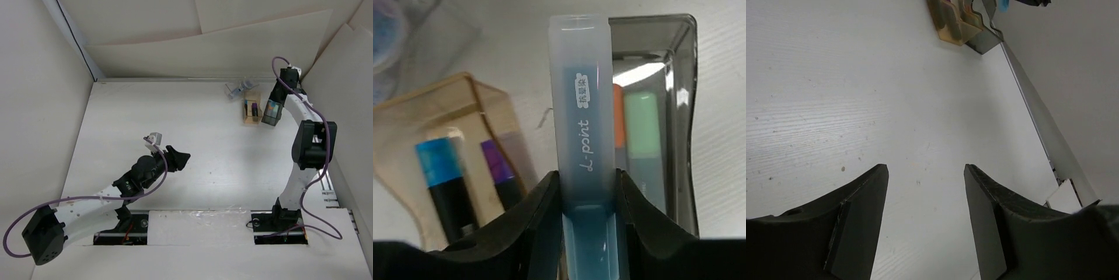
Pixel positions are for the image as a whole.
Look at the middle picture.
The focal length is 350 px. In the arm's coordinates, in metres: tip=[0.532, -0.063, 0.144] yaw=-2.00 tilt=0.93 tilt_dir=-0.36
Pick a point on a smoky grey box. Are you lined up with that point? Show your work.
Smoky grey box: pixel (684, 140)
Spot straight below the gripper: (590, 177)
Error right in the picture: about 0.051 m
Error up in the picture: about 0.019 m
Picture right, in the arm's axes = (cos(yaw), sin(yaw)) = (cos(-2.00), sin(-2.00)) = (-0.416, -0.909)
Picture up, in the arm's axes = (-sin(yaw), cos(yaw)) = (0.909, -0.416)
Move = error right * picture right + error up * picture up = 0.051 * (-0.416, -0.909) + 0.019 * (0.909, -0.416) = (-0.004, -0.054) m
Goal = tip + move = (0.532, -0.063) + (-0.004, -0.054) = (0.528, -0.117) m
Length of the move = sqrt((-0.004)^2 + (-0.054)^2) = 0.054 m
Lined up (within 0.02 m)? 0.054 >= 0.02, so no
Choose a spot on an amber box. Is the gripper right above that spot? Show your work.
Amber box: pixel (387, 145)
Spot straight below the gripper: (590, 177)
Error right in the picture: about -0.177 m
Error up in the picture: about 0.018 m
Picture right, in the arm's axes = (cos(yaw), sin(yaw)) = (cos(-2.00), sin(-2.00)) = (-0.416, -0.909)
Picture up, in the arm's axes = (-sin(yaw), cos(yaw)) = (0.909, -0.416)
Move = error right * picture right + error up * picture up = -0.177 * (-0.416, -0.909) + 0.018 * (0.909, -0.416) = (0.090, 0.153) m
Goal = tip + move = (0.532, -0.063) + (0.090, 0.153) = (0.622, 0.090) m
Length of the move = sqrt(0.090^2 + 0.153^2) = 0.178 m
Lined up (within 0.02 m)? 0.178 >= 0.02, so no
